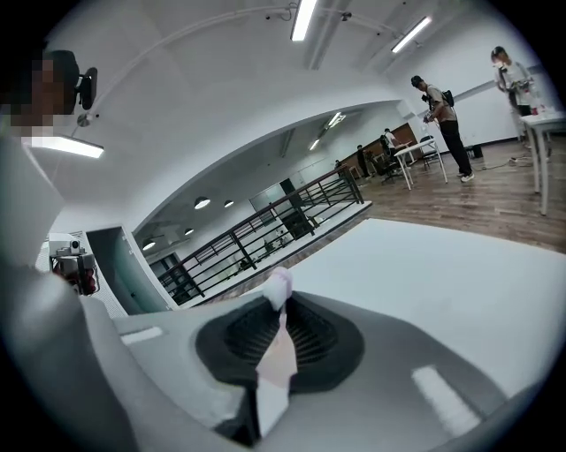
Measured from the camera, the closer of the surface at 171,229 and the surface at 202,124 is the surface at 202,124.
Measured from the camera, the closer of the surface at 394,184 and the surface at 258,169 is the surface at 394,184.
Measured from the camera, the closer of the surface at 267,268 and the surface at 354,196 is the surface at 267,268.
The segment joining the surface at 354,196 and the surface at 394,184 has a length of 1.37 m.
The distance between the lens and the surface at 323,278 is 0.29 m.
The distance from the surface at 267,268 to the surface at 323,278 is 2.19 m.
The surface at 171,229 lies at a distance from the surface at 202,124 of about 5.06 m.
